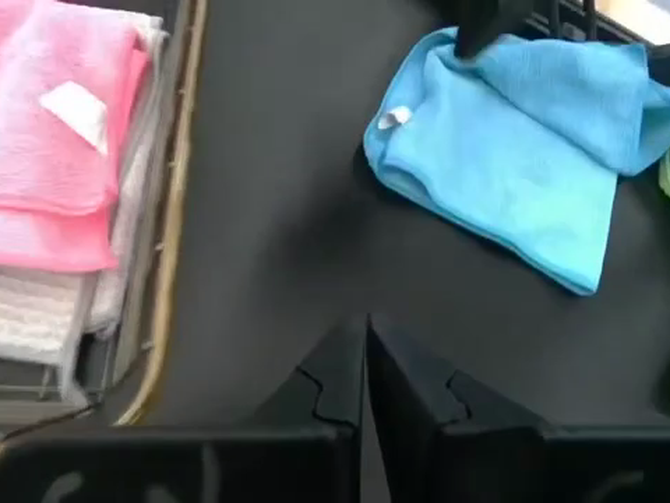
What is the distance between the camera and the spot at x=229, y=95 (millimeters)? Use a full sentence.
In camera coordinates, the spot at x=229, y=95 has a depth of 307 millimeters.

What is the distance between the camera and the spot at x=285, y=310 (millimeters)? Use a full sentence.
In camera coordinates, the spot at x=285, y=310 has a depth of 260 millimeters.

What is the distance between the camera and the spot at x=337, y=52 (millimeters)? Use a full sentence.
In camera coordinates, the spot at x=337, y=52 has a depth of 350 millimeters.

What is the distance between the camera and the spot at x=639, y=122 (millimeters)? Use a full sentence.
In camera coordinates, the spot at x=639, y=122 has a depth of 361 millimeters.

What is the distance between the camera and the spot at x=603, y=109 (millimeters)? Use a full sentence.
In camera coordinates, the spot at x=603, y=109 has a depth of 359 millimeters.

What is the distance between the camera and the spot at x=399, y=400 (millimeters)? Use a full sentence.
In camera coordinates, the spot at x=399, y=400 has a depth of 75 millimeters.

